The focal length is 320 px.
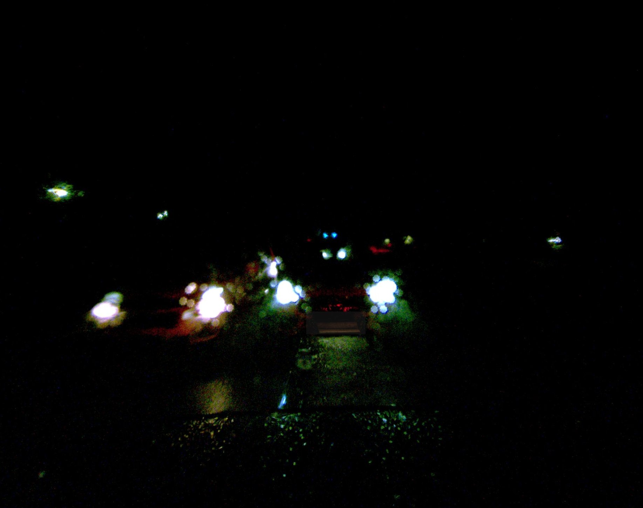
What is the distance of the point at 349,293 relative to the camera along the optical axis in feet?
15.1

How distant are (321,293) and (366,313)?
0.70m

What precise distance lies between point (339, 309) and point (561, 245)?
8839cm

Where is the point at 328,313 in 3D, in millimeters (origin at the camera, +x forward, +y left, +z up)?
(4424, -103, -815)

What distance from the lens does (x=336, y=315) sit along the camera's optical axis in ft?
14.7

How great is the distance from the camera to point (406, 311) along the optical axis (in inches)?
301

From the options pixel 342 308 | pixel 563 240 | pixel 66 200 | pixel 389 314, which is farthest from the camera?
pixel 563 240

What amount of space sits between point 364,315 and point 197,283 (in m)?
2.40

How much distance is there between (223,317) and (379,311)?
224 cm

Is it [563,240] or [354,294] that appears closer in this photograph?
[354,294]

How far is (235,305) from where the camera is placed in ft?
16.9

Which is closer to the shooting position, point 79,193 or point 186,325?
point 186,325

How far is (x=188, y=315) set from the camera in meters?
4.35

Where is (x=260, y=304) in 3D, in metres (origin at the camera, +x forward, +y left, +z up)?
(6.35, 1.19, -0.98)

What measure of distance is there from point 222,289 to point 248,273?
812 millimetres

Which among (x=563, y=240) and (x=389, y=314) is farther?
(x=563, y=240)

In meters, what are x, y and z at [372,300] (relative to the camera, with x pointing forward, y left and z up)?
(4.65, -0.74, -0.67)

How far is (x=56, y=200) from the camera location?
54.9m

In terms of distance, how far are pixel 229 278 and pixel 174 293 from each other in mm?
763

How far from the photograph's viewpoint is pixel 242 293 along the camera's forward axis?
5599 millimetres

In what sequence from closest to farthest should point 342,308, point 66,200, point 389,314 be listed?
1. point 342,308
2. point 389,314
3. point 66,200

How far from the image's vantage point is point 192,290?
4831mm

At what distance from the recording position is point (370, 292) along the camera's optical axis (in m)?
4.80
